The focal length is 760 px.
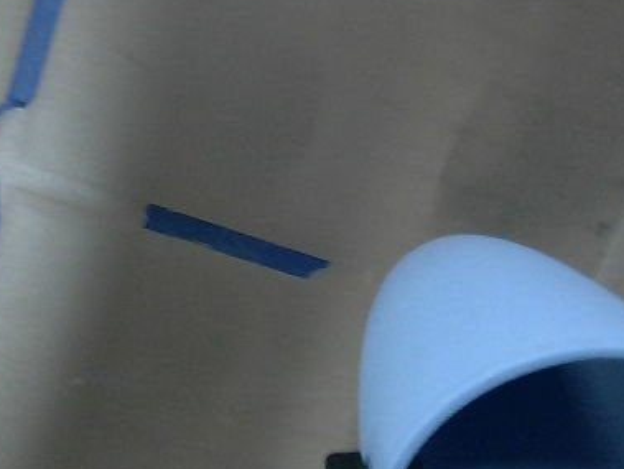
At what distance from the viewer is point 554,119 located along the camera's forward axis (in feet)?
0.961

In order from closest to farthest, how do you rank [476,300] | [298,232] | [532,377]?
1. [476,300]
2. [532,377]
3. [298,232]

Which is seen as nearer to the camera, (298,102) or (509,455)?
(509,455)

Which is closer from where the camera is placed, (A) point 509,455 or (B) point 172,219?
(A) point 509,455

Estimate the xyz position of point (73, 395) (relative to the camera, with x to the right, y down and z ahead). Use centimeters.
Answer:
(-9.6, 6.5, 31.0)

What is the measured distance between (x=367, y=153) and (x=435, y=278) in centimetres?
10.5

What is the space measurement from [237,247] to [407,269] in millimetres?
96

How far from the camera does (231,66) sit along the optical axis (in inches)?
11.04

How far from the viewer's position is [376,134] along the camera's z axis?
29.0 centimetres

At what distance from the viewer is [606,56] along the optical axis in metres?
0.288

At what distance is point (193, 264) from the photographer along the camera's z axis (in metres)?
0.299

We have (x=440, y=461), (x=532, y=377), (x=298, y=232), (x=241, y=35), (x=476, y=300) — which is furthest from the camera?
(x=298, y=232)

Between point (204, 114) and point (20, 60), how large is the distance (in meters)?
0.068

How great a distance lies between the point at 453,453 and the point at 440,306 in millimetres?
62

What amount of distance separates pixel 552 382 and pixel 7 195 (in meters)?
0.204

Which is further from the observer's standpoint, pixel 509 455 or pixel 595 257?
pixel 595 257

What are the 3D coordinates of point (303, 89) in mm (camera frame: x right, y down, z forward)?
(-3, -54, 284)

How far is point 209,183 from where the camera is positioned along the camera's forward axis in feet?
0.955

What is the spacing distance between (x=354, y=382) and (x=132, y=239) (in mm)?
107

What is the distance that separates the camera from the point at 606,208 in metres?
0.303

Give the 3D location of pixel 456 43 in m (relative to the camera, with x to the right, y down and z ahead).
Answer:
(0.054, -0.072, 0.283)

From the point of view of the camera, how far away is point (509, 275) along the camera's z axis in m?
0.181

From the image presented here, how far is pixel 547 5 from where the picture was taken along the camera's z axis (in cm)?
28.2
